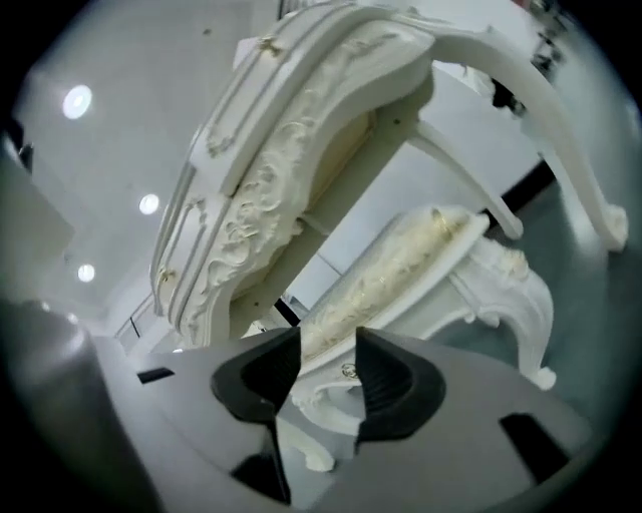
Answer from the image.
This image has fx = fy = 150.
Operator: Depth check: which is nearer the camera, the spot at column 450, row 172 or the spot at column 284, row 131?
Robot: The spot at column 284, row 131 sits closer.
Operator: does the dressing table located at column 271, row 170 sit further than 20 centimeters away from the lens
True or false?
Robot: False
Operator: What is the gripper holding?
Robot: The gripper isn't holding anything.
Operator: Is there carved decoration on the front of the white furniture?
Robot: Yes, the front has raised, carved decoration.
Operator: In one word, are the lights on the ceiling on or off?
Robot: On
